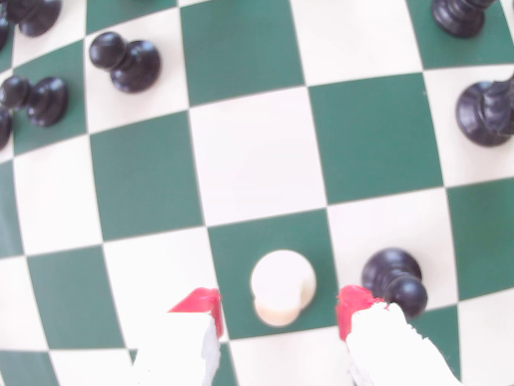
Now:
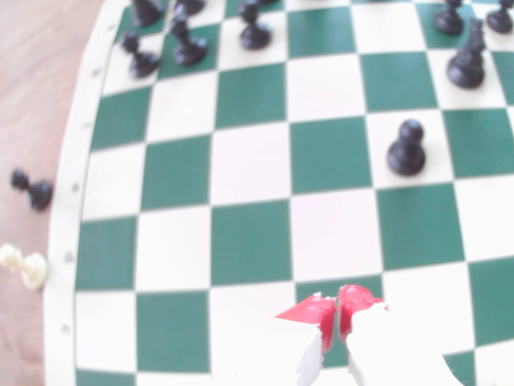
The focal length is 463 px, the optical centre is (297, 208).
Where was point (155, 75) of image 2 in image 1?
[11, 143]
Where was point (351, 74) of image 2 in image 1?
[292, 131]
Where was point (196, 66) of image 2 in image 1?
[59, 125]
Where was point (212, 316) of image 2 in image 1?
out of view
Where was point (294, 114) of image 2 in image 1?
[207, 211]
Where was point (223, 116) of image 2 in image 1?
[108, 215]
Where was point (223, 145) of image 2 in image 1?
[116, 263]
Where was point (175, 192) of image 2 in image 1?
[76, 327]
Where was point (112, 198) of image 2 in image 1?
[13, 326]
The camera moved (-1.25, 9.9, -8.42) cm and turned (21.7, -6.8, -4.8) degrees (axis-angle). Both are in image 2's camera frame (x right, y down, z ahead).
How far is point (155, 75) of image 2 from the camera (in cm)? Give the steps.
In image 1: (11, 143)
Lens distortion: too large to triangulate
Estimated depth ≈ 24.1 cm
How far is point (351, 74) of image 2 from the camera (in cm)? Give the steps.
In image 1: (292, 131)
Lens distortion: too large to triangulate
Estimated depth ≈ 22.5 cm
